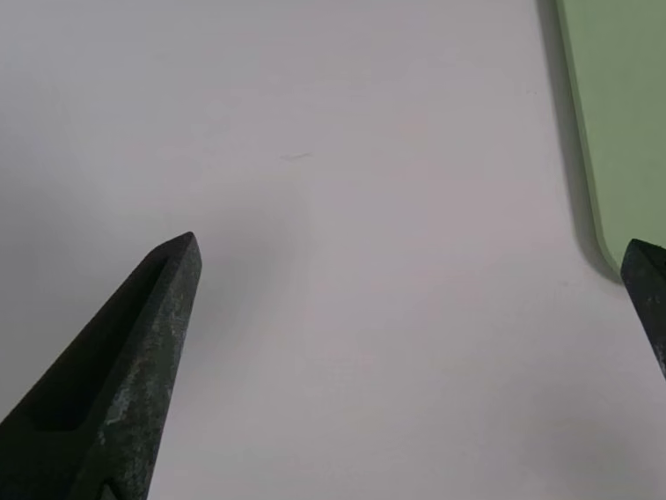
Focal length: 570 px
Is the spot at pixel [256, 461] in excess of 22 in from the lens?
No
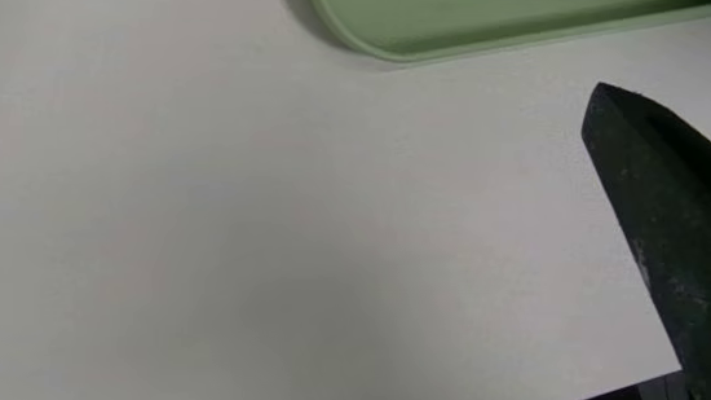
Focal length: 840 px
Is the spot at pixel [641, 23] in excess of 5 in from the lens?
Yes
